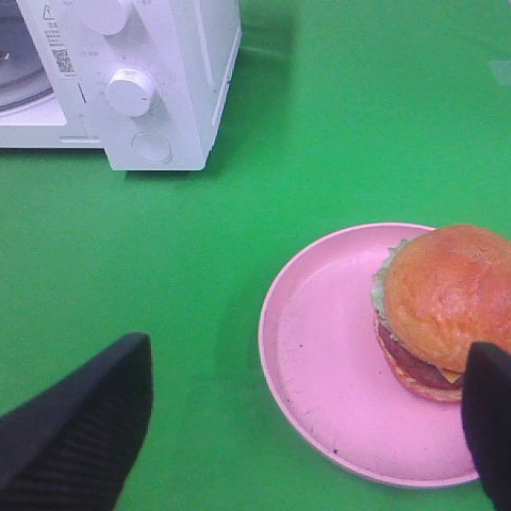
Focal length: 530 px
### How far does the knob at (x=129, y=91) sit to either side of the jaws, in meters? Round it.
0.14 meters to the left, roughly.

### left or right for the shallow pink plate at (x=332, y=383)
Right.

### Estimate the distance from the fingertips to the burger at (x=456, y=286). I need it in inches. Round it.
roughly 8 inches

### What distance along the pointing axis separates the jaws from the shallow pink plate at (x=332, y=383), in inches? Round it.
Approximately 8 inches.

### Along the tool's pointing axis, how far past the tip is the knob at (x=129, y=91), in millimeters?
352 millimeters in the pointing direction.

